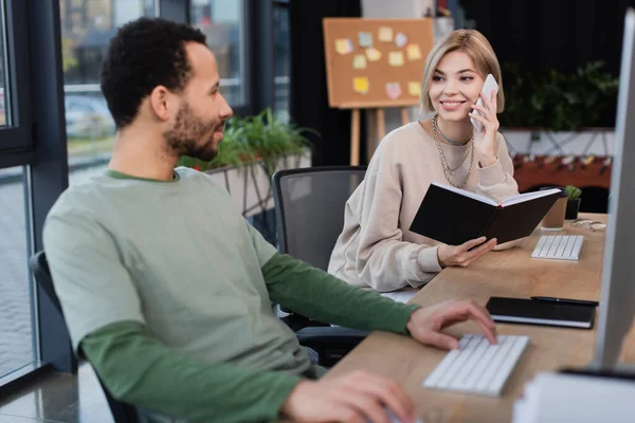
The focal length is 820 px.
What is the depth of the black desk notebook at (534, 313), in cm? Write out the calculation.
Edge pixels: (485, 306), (594, 315)
Actual size ≈ 21.3 cm
Apparent size = √((594 - 485)² + (315 - 306)²) = 109 px
Distance = focal length · actual size / apparent size = 820 · 21.3 / 109 = 160.2 cm
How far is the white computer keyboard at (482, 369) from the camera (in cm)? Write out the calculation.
Edge pixels: (423, 385), (528, 338)
Actual size ≈ 17.6 cm
Apparent size = √((528 - 423)² + (385 - 338)²) = 115 px
Distance = focal length · actual size / apparent size = 820 · 17.6 / 115 = 125.5 cm
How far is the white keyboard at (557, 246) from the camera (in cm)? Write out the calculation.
Edge pixels: (534, 247), (582, 248)
Actual size ≈ 13.1 cm
Apparent size = √((582 - 534)² + (248 - 247)²) = 48 px
Distance = focal length · actual size / apparent size = 820 · 13.1 / 48 = 223.8 cm
